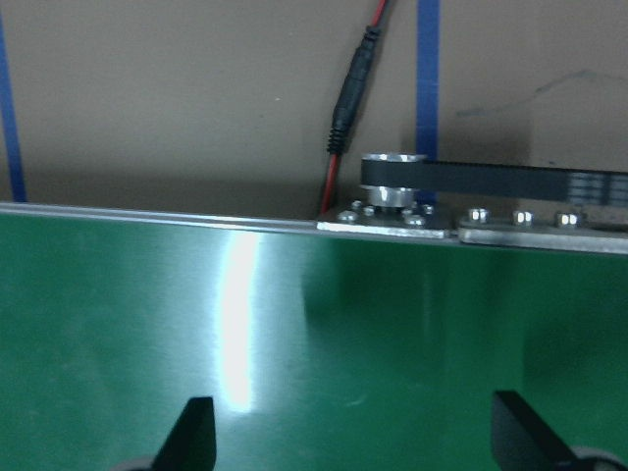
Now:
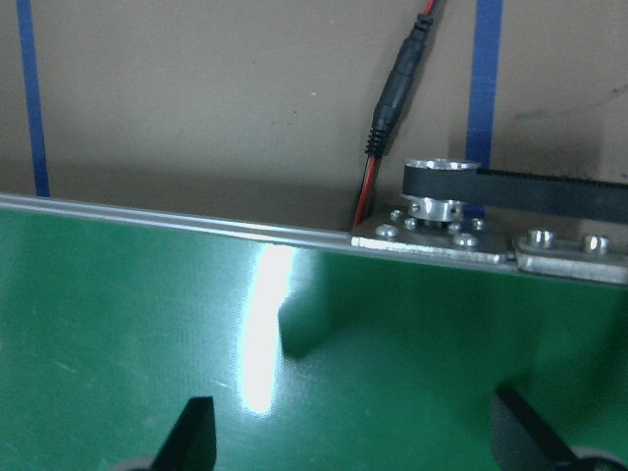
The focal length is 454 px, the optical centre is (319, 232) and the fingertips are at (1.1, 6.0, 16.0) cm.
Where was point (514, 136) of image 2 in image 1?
[456, 131]
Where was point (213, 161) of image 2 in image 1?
[187, 163]
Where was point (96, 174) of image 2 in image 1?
[74, 180]
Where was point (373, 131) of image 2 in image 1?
[333, 131]
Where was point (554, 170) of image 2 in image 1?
[492, 159]
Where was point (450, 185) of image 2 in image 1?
[403, 175]
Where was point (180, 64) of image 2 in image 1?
[150, 75]
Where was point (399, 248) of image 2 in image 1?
[359, 229]
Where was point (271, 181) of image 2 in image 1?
[243, 179]
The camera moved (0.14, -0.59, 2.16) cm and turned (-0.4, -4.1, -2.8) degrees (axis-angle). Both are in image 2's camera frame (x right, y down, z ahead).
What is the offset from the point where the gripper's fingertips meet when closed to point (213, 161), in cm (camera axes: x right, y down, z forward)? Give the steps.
In image 1: (187, 163)
Lens distortion: small
With the camera's turn undone = (187, 163) rotated by (0.4, 4.1, 2.8) degrees = (225, 156)
Shift in x = 225 - 213 = 12 px
Pixels from centre = 225 - 319 = -94 px
Depth = (focal length · move right - pixels from centre · move ahead) / shift = (454 · 0.14 - (-94) · 2.16) / 12 = (63.56 - (-203.04)) / 12 = 266.6 / 12 = 22.2 cm
Right of the camera = (x - centre x) · depth / focal length = (213 - 319) · 22.2 / 454 = -5.2 cm
Down from the camera = (y - centre y) · depth / focal length = (161 - 232) · 22.2 / 454 = -3.5 cm
Offset = (right, down, depth) - fingertips = (-5.2, -3.5, 22.2) - (1.1, 6.0, 16.0) = (-6.3, -9.5, 6.2) cm
If I closed now, would that point be between the fingertips? no
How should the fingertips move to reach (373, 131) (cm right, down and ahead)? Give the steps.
In image 1: (333, 131)
Lens distortion: small
With the camera's turn undone = (333, 131) rotated by (0.4, 4.1, 2.8) degrees = (371, 129)
Shift in x = 371 - 373 = -2 px, too small to triangulate
Depth ≈ 19.6 cm
Right of the camera = (x - centre x) · depth / focal length = (373 - 319) · 19.6 / 454 = 2.3 cm
Down from the camera = (y - centre y) · depth / focal length = (131 - 232) · 19.6 / 454 = -4.4 cm
Offset = (right, down, depth) - fingertips = (2.3, -4.4, 19.6) - (1.1, 6.0, 16.0) = (1.2, -10.4, 3.6) cm
If I closed now, would that point be between the fingertips? no
